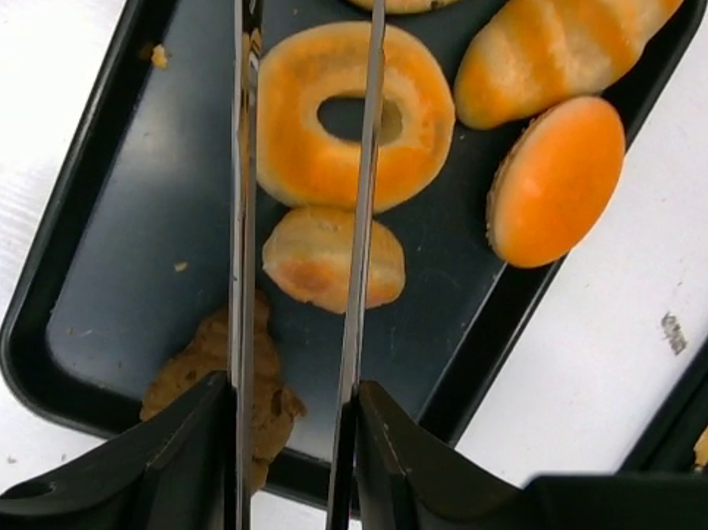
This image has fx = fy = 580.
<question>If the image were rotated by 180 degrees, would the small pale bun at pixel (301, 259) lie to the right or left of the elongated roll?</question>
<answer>Right</answer>
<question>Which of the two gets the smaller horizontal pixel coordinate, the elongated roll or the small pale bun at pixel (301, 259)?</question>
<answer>The small pale bun</answer>
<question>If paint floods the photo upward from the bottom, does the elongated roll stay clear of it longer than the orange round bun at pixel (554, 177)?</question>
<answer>Yes</answer>
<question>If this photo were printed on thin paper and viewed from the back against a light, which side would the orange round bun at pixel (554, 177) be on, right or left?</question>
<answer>Left</answer>
